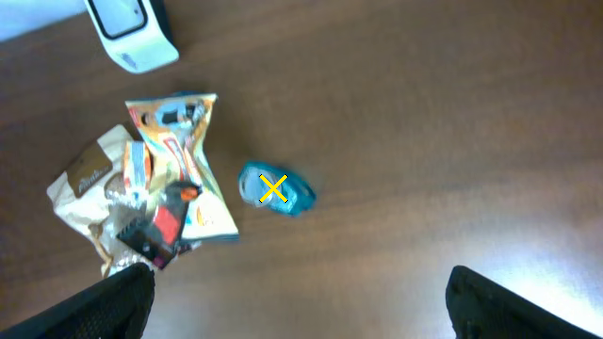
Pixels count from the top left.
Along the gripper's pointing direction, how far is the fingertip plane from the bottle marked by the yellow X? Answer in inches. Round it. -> 6
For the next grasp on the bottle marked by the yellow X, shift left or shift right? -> left
